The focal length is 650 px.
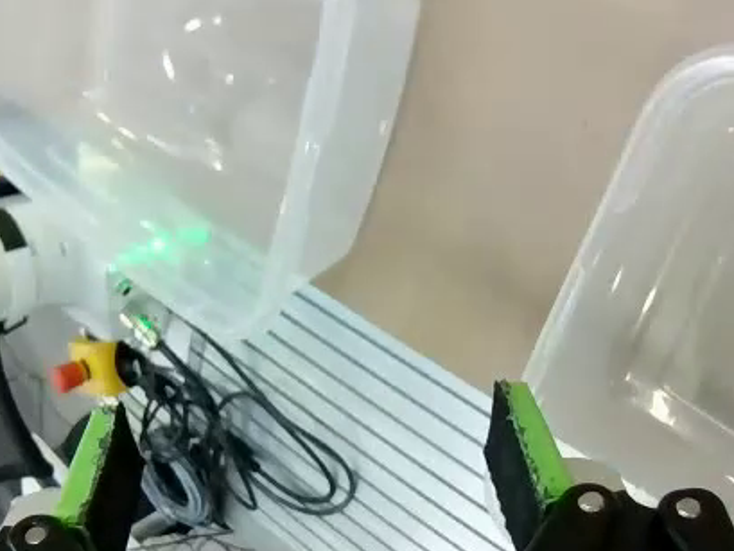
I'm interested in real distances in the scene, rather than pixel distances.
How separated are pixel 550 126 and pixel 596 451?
0.169m

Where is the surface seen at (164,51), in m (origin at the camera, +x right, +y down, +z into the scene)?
(-0.140, -0.157, 0.422)

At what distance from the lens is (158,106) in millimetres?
442

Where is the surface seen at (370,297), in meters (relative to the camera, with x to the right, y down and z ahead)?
(0.002, 0.013, 0.382)

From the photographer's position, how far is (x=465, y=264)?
34.1 centimetres

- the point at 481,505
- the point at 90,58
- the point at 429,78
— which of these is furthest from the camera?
the point at 481,505

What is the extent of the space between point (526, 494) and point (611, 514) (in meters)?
0.021

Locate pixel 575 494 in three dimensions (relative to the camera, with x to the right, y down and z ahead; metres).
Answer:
(0.037, 0.039, 0.108)

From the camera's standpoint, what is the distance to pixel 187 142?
43.5 centimetres

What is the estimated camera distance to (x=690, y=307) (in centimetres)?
27.8

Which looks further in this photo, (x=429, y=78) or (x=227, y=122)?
(x=227, y=122)

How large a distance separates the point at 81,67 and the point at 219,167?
0.588 feet

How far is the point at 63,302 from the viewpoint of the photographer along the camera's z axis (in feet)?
2.018

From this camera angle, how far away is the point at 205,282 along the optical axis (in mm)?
358

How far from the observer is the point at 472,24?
11.79 inches

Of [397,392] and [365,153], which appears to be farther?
[397,392]

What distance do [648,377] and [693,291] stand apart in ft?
0.161

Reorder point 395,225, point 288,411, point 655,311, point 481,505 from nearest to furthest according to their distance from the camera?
point 655,311, point 395,225, point 481,505, point 288,411

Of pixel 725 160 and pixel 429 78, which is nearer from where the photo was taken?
pixel 725 160

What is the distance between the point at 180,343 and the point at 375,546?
30.9 centimetres

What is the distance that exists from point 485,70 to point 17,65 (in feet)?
1.173

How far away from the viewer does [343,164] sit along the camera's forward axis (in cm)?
32.3

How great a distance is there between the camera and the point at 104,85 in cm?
47.1
